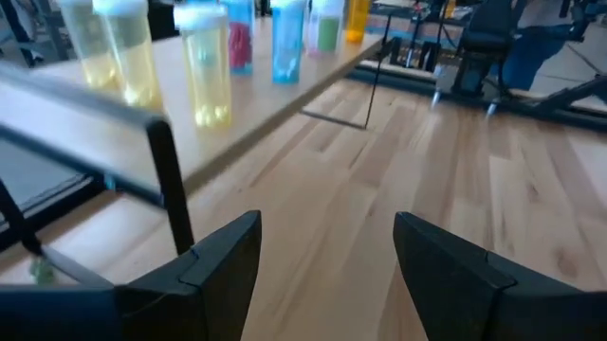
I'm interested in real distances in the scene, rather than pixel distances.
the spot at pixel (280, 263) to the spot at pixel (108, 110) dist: 0.21 m
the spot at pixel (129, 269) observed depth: 0.27 m
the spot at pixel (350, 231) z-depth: 0.32 m
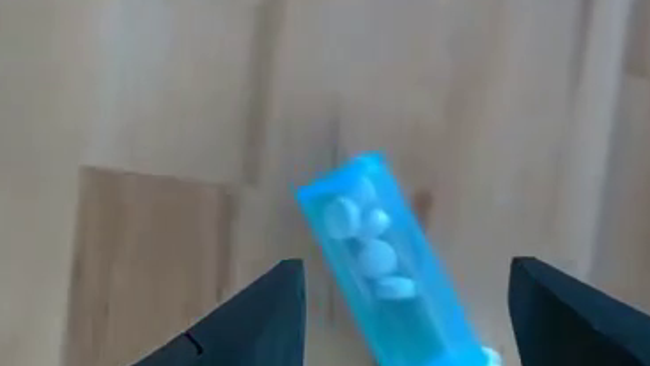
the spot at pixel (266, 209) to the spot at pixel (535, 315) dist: 0.07 m
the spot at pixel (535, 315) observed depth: 0.09 m
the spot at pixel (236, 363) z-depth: 0.07 m
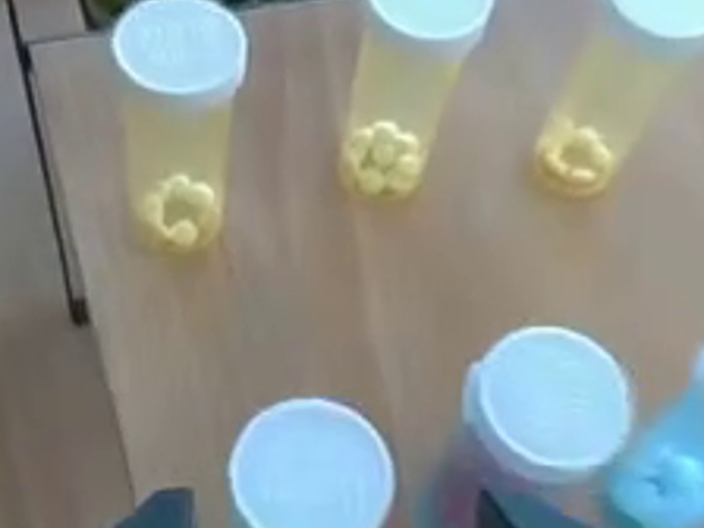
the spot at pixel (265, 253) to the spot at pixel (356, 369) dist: 0.04 m
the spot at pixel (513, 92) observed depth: 0.29 m
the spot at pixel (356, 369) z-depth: 0.24 m
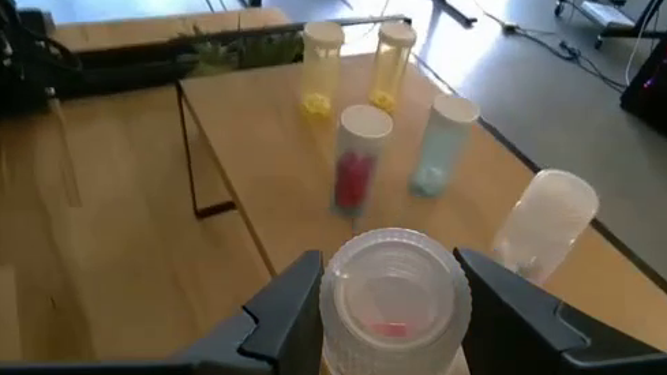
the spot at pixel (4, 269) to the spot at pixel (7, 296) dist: 0.03 m
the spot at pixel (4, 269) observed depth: 0.36 m
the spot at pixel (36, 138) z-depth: 0.47 m
